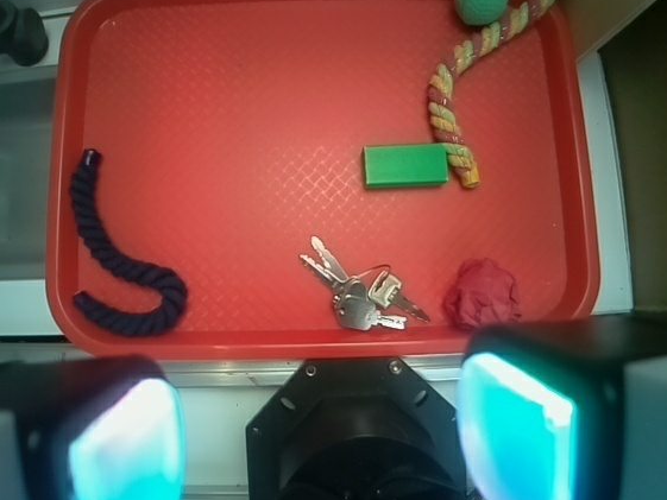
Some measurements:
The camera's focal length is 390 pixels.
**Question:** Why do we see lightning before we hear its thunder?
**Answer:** Light travels much faster through air than sound does.

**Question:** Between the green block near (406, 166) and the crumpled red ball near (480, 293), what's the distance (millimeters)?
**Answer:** 106 millimeters

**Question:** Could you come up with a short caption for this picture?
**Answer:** Odds and ends on a tray

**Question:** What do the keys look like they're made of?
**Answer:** They look like they're made of metal.

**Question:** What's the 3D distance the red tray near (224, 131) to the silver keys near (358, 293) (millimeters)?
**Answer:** 162 millimeters

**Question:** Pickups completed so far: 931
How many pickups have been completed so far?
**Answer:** 931 pickups

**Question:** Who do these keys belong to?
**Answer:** The photo can't tell me that.

